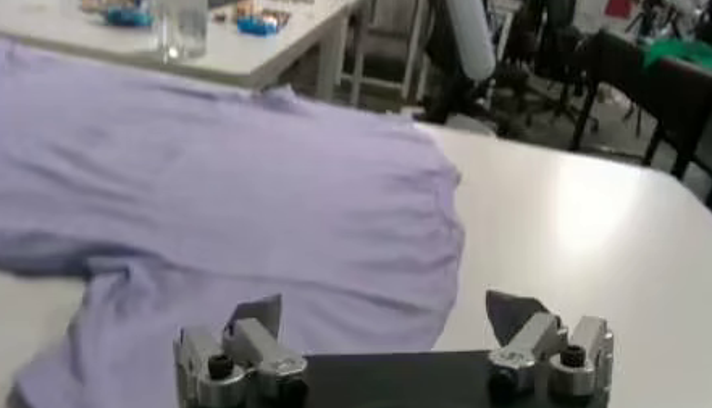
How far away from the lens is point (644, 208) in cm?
57.0

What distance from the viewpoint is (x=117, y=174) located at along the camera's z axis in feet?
1.498

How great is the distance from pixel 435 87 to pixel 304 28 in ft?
8.575

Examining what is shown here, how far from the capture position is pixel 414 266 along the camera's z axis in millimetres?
398

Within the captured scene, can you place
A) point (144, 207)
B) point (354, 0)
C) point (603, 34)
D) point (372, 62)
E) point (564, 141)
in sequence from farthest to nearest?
point (372, 62) > point (564, 141) > point (603, 34) > point (354, 0) > point (144, 207)

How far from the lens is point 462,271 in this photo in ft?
1.333

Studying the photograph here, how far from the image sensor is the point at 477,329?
1.136ft

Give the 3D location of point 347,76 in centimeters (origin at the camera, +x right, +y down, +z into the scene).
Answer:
(-5.1, -94.4, 403.9)

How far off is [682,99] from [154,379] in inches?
91.79

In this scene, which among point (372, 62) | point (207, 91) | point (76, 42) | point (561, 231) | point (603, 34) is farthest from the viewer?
point (372, 62)

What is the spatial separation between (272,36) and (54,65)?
48.9 cm

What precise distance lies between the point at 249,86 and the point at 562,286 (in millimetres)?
558

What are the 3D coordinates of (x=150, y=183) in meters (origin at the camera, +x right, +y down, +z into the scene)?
(-0.166, -0.017, 0.451)

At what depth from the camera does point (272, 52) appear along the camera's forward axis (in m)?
0.951

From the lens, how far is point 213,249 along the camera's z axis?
0.381m

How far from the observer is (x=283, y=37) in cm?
109.8

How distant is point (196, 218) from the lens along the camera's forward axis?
1.356 ft

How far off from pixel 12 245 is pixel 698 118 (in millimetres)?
2263

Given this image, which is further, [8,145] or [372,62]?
[372,62]

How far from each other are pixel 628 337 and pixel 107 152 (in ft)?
1.485

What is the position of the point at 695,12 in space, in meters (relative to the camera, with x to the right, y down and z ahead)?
(3.260, -1.847, 4.940)

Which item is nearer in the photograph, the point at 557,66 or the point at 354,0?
the point at 354,0

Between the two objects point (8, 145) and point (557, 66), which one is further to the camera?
point (557, 66)
